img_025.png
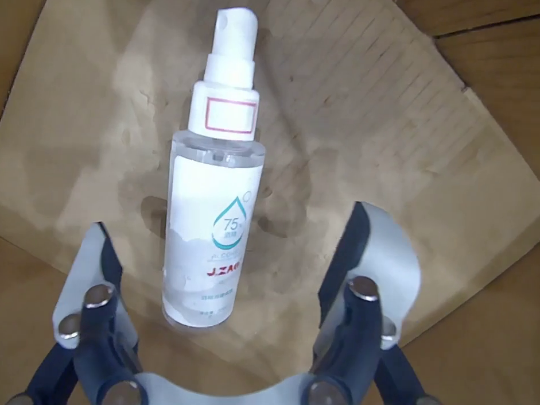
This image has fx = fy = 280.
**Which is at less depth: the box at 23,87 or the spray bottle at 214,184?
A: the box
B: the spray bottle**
B

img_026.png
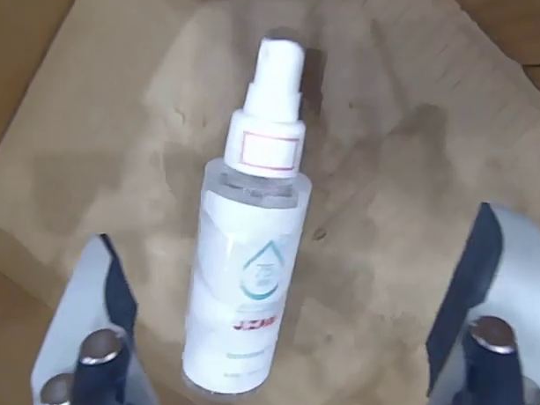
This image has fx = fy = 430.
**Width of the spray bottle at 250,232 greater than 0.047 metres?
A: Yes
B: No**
B

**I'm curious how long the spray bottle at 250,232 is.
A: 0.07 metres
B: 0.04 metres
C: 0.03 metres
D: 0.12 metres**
D

